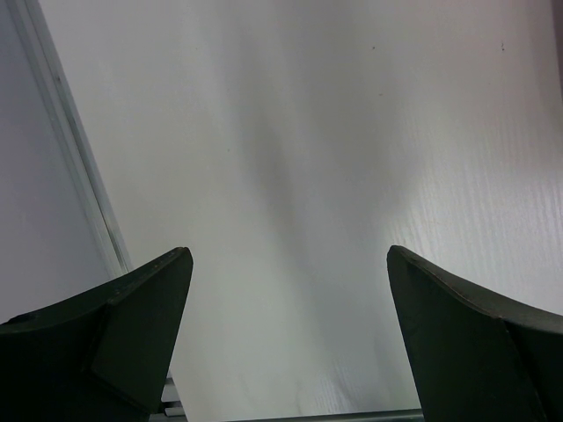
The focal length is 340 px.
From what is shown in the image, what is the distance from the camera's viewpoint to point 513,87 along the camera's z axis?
0.233 metres

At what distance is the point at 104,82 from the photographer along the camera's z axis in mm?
306

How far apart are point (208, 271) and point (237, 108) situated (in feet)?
0.488

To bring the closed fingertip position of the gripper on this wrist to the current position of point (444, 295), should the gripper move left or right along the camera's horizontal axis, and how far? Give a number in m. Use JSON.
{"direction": "right", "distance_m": 0.043}

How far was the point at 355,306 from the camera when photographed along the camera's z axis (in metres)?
0.292

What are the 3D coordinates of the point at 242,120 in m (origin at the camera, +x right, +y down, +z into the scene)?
(-0.036, -0.075, 0.283)

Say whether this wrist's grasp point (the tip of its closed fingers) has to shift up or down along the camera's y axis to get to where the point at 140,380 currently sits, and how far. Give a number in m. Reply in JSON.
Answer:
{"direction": "down", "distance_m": 0.031}

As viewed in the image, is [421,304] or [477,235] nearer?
[421,304]

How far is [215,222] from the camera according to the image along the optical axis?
307mm

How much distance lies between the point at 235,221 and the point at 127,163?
11.6 centimetres

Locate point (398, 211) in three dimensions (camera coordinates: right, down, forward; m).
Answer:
(0.088, 0.000, 0.267)

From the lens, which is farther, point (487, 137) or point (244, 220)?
point (244, 220)

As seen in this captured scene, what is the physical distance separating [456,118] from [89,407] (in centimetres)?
26.1

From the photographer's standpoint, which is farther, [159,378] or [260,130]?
[260,130]

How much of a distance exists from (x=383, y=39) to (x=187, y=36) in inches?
6.10

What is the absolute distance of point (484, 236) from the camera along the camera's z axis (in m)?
0.256

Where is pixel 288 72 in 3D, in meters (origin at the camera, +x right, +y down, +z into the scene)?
(0.002, -0.108, 0.266)

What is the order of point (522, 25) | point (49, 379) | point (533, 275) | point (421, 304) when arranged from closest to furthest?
point (49, 379) → point (421, 304) → point (522, 25) → point (533, 275)

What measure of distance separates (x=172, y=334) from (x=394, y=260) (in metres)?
0.091

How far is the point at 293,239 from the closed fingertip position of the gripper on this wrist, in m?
0.144

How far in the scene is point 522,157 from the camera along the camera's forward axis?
0.787ft

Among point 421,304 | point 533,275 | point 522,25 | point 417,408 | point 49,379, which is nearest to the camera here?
point 49,379

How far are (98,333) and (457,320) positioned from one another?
8.8 centimetres

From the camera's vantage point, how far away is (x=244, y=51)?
27.1cm

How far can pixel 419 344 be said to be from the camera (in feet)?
0.372

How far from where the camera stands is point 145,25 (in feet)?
0.937

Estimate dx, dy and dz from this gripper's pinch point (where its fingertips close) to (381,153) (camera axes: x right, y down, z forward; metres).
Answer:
(0.072, -0.064, 0.113)
